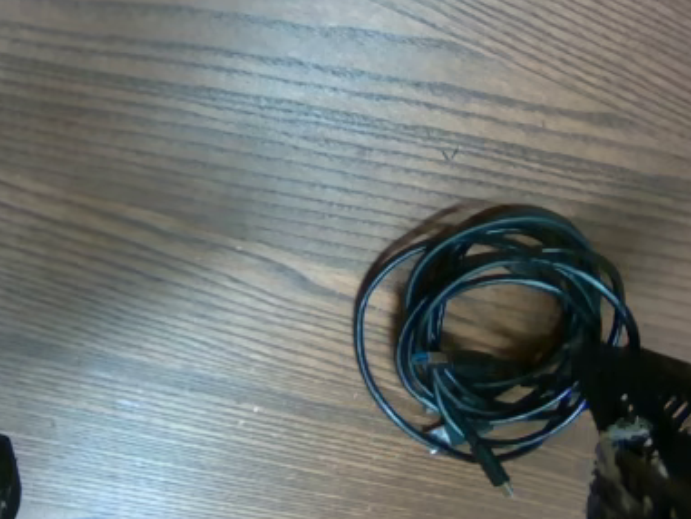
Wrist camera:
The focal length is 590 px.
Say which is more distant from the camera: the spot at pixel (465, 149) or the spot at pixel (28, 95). spot at pixel (465, 149)
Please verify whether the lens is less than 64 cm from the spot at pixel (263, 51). Yes
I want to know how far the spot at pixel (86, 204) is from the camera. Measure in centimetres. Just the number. 25.5
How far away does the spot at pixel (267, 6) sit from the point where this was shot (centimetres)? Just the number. 25.3
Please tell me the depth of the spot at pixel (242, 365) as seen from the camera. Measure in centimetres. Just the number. 29.6
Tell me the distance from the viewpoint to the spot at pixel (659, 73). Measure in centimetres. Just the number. 31.2
